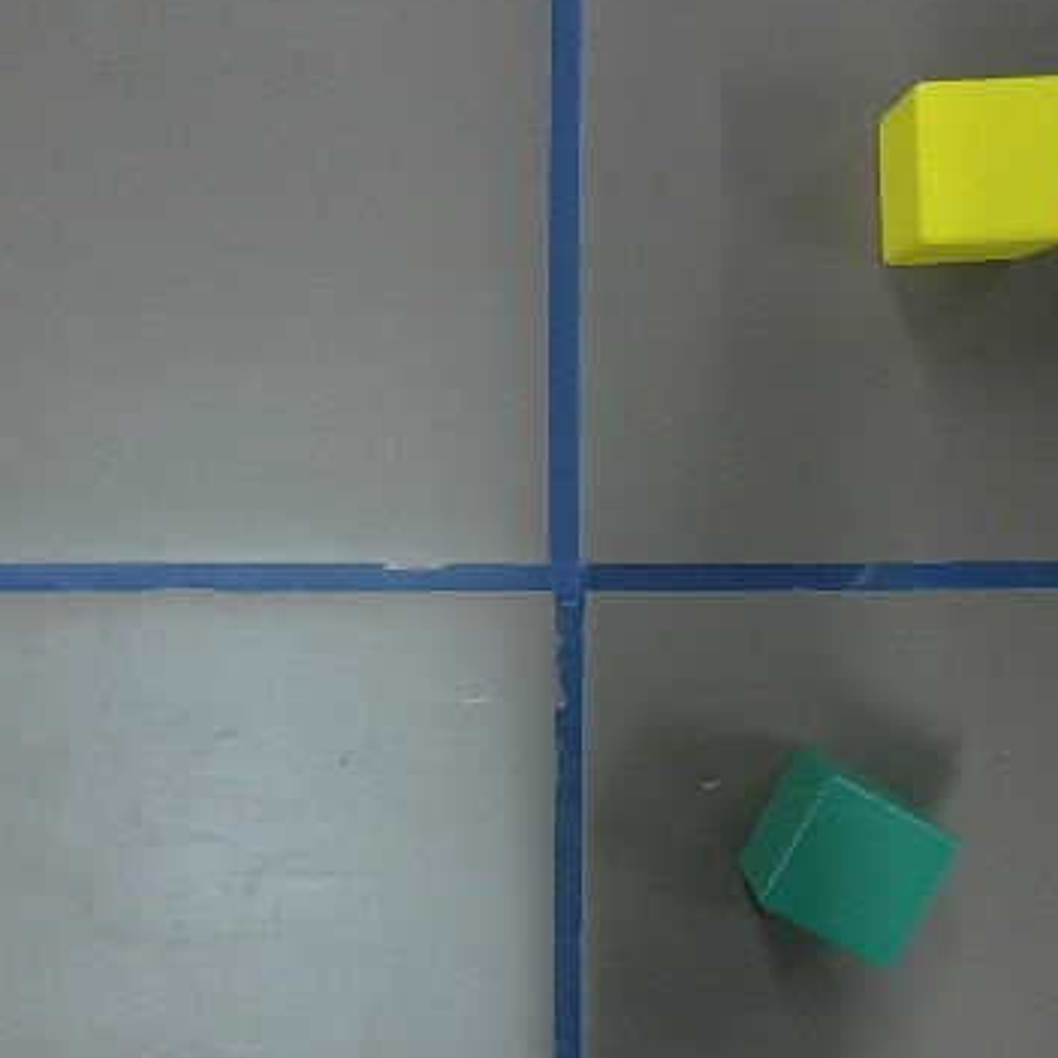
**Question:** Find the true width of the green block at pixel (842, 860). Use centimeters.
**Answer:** About 6.0 centimeters across.

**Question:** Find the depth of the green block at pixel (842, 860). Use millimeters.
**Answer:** 448 millimeters or so.

